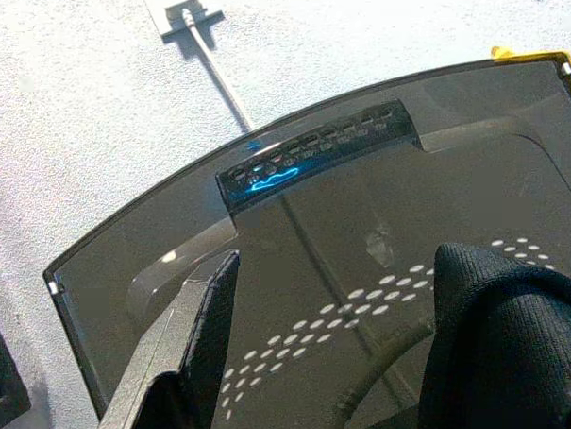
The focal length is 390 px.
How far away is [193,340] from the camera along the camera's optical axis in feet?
0.245

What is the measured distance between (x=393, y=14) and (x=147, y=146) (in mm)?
338

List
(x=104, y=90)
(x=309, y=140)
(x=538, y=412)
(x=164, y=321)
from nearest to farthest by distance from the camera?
1. (x=538, y=412)
2. (x=164, y=321)
3. (x=309, y=140)
4. (x=104, y=90)

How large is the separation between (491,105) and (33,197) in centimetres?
48.5

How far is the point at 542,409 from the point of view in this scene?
0.192 ft

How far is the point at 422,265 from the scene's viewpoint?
0.281 metres

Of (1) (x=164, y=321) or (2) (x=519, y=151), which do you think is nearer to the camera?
(1) (x=164, y=321)

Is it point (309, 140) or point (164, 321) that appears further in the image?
point (309, 140)

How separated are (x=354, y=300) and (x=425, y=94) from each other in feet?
0.532

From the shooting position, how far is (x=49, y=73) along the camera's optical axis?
1.490ft

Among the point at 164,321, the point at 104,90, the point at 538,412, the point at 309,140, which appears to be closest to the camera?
the point at 538,412

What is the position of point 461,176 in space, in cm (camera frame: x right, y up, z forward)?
(13.2, 2.9, 28.1)

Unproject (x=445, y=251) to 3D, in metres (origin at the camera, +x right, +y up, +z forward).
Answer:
(0.042, -0.010, 0.098)

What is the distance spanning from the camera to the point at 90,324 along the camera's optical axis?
0.903 feet

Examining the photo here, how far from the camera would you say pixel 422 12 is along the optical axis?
460mm

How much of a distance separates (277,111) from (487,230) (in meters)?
0.266

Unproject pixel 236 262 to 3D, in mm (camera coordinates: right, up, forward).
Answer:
(-14, -13, 106)

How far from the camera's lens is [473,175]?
0.282 meters

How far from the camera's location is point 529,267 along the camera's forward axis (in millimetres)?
73

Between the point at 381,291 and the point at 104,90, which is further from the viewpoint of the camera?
the point at 104,90

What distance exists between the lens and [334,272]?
28.0 centimetres

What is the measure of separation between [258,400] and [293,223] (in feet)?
0.432

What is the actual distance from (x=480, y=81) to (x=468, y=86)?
0.035ft
